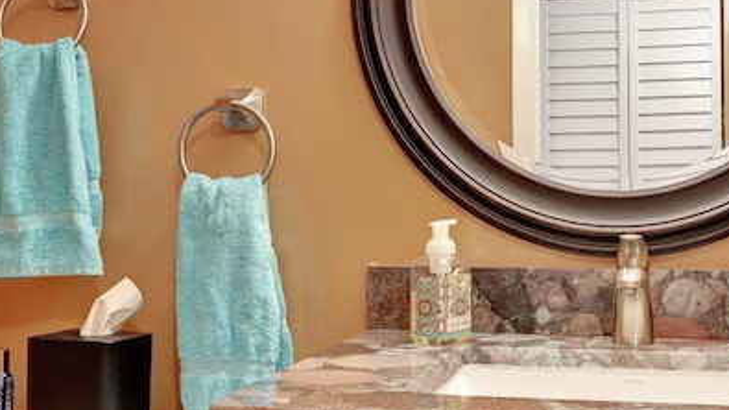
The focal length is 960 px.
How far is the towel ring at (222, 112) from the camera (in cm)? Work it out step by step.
Opposite edges: (177, 142), (277, 142)
Real size ~ 16.9 cm
Size in the image = 277 - 177 = 100 px
Depth = focal length * real size / size in the image = 960 * 16.9 / 100 = 162.2 cm
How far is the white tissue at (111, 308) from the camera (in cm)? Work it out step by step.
Opposite edges: (81, 337), (135, 283)
Real size ~ 12.3 cm
Size in the image = sqrt((135 - 81)**2 + (337 - 283)**2) = 76 px
Depth = focal length * real size / size in the image = 960 * 12.3 / 76 = 155.4 cm
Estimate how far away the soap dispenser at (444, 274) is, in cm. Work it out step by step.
Opposite edges: (441, 219), (440, 345)
Real size ~ 18.5 cm
Size in the image = sqrt((441 - 440)**2 + (345 - 219)**2) = 126 px
Depth = focal length * real size / size in the image = 960 * 18.5 / 126 = 141.0 cm
